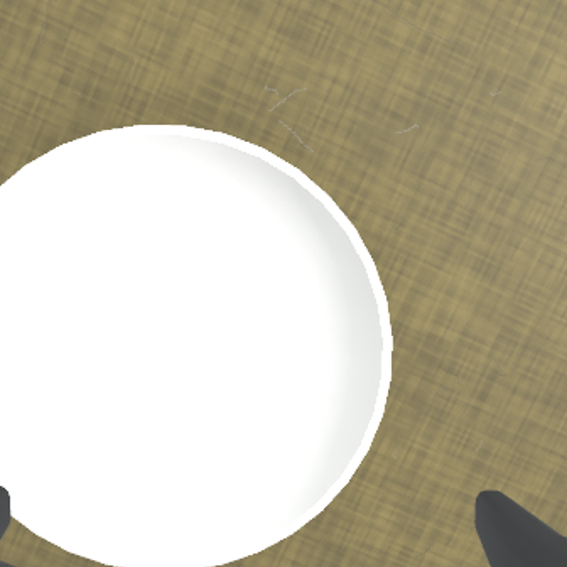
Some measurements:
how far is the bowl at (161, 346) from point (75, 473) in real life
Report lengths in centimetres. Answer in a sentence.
The straight-line distance between point (75, 473) and the bowl at (161, 346) is 5.2 centimetres.
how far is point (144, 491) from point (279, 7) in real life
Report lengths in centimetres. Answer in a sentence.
The straight-line distance between point (279, 7) and point (144, 491) is 17.5 centimetres.
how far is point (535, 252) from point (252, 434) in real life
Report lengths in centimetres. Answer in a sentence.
The straight-line distance between point (252, 434) and point (535, 252) is 12.1 centimetres.
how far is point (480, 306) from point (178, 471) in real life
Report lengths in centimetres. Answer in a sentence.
The straight-line distance between point (178, 471) and point (480, 306) is 12.4 centimetres.
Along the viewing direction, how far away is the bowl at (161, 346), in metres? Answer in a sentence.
From the lens, the bowl at (161, 346) is about 0.257 metres away.
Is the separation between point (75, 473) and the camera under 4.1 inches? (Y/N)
N
